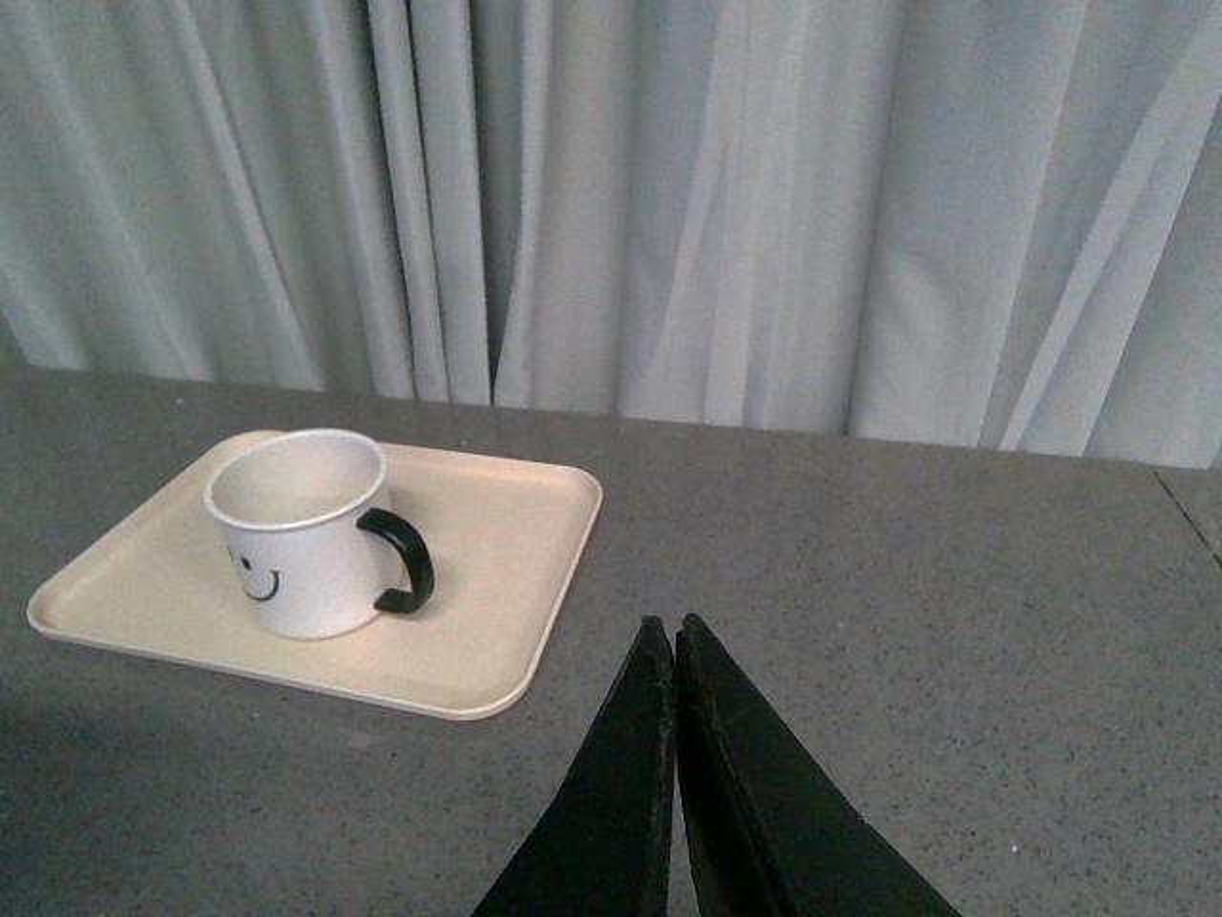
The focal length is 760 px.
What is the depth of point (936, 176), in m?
0.484
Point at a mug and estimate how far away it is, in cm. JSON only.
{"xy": [319, 549], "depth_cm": 38.5}
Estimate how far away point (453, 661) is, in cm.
41.6
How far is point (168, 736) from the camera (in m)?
0.375
